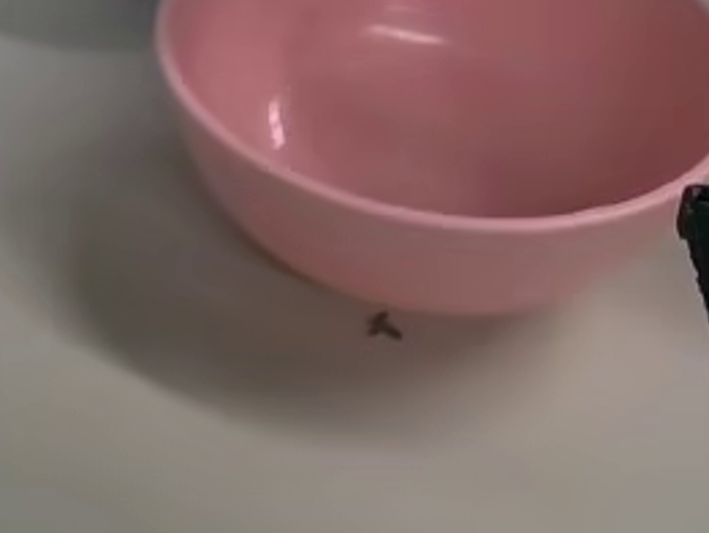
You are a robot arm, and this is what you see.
Estimate the real-world distance between point [357, 305] and point [226, 55]. Give it in meters. Answer in a sentence. Answer: The vector from point [357, 305] to point [226, 55] has a length of 0.076 m.
Find the distance between point [487, 53] and the camera. Give it in meters. Answer in a sentence. Answer: From the viewpoint of this photo, point [487, 53] is 0.303 m away.
Depth of point [169, 17] from the viewer, in meters? Tell me briefly. Answer: The distance from the camera to point [169, 17] is 0.249 m.
Distance of point [172, 360] from the lens, in meters? Answer in a sentence. Answer: As far as I can tell, point [172, 360] is 0.249 m from the camera.
Can you see whether point [226, 55] or point [300, 439] is farther from the camera? Answer in a sentence. Answer: Of point [226, 55] and point [300, 439], the camera is farther from point [226, 55].
